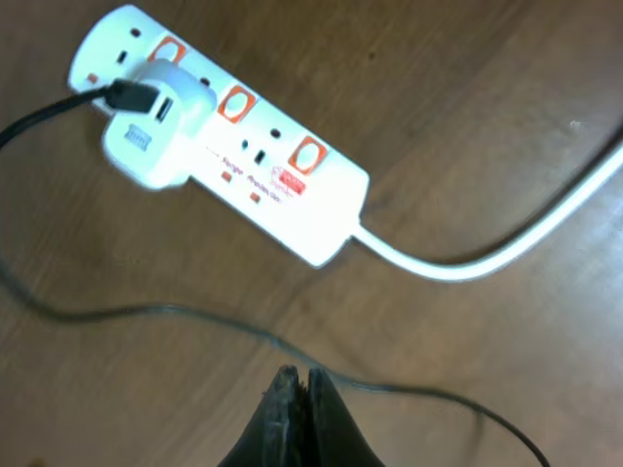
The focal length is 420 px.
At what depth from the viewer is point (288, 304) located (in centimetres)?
29.9

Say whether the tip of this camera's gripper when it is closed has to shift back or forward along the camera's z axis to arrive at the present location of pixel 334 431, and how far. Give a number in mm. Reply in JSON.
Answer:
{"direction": "back", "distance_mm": 31}

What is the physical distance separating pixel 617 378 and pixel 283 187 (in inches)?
9.83

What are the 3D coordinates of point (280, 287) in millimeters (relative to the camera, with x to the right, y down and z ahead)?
(-22, 38, 298)

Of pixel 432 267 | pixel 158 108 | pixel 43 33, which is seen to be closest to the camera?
pixel 158 108

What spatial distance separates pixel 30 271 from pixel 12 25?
184 mm

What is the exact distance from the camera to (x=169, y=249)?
30.7 cm

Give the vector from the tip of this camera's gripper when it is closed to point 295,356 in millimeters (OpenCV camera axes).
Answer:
(-10, 54, 208)

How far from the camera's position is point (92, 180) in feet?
1.013

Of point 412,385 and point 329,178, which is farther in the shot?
point 412,385

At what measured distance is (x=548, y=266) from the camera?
0.272 metres

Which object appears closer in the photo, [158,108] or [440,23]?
[158,108]

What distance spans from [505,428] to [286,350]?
160 millimetres

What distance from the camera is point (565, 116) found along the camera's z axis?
0.261 m

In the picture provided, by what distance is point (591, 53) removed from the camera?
25.6 centimetres

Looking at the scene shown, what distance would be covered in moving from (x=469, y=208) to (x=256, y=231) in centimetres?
14.4

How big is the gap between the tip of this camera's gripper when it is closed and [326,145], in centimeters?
18.9

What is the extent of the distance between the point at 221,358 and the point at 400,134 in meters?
0.204

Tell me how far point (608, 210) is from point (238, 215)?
0.239m

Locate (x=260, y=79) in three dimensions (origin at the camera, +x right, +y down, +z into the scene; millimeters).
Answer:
(-34, -103, 282)

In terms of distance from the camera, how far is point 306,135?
0.262 meters

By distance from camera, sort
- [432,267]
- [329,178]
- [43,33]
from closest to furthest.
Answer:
[329,178]
[432,267]
[43,33]

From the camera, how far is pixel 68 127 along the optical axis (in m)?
0.307

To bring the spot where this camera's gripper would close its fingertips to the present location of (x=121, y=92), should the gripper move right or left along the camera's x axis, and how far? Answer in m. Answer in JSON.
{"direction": "left", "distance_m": 0.107}

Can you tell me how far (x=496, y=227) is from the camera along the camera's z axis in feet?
0.897

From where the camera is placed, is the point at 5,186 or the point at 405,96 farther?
the point at 5,186

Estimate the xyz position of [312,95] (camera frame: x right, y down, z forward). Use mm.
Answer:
(0, -91, 278)
